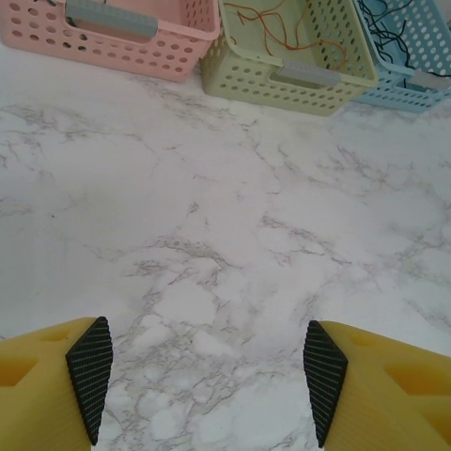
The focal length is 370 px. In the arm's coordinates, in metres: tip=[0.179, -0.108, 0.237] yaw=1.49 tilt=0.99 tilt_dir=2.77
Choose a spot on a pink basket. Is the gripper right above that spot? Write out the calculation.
Pink basket: pixel (34, 25)
Where the gripper would land: (93, 369)
Offset right in the picture ≈ -0.101 m
Offset up in the picture ≈ 0.294 m
Picture right, in the arm's axes = (cos(yaw), sin(yaw)) = (cos(1.49), sin(1.49)) = (0.081, 0.997)
Picture up, in the arm's axes = (-sin(yaw), cos(yaw)) = (-0.997, 0.081)
Move = offset right * picture right + offset up * picture up = -0.101 * (0.081, 0.997) + 0.294 * (-0.997, 0.081) = (-0.301, -0.077) m
New position = tip + move = (0.179, -0.108) + (-0.301, -0.077) = (-0.122, -0.185) m
Length of the move = sqrt((-0.301)^2 + (-0.077)^2) = 0.311 m
Lined up (within 0.02 m)? 0.311 >= 0.02, so no
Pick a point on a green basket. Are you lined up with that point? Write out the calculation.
Green basket: pixel (297, 80)
Where the gripper would land: (93, 369)
Offset right in the picture ≈ 0.179 m
Offset up in the picture ≈ 0.317 m
Picture right, in the arm's axes = (cos(yaw), sin(yaw)) = (cos(1.49), sin(1.49)) = (0.081, 0.997)
Picture up, in the arm's axes = (-sin(yaw), cos(yaw)) = (-0.997, 0.081)
Move = offset right * picture right + offset up * picture up = 0.179 * (0.081, 0.997) + 0.317 * (-0.997, 0.081) = (-0.302, 0.204) m
New position = tip + move = (0.179, -0.108) + (-0.302, 0.204) = (-0.123, 0.096) m
Length of the move = sqrt((-0.302)^2 + 0.204^2) = 0.364 m
Lined up (within 0.02 m)? 0.364 >= 0.02, so no
